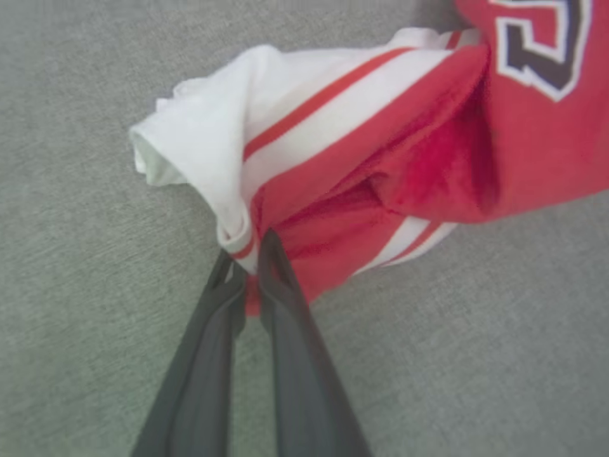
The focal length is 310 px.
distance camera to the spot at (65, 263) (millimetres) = 110
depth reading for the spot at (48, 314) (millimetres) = 106
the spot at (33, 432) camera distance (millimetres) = 99
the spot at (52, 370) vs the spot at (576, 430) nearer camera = spot at (52, 370)
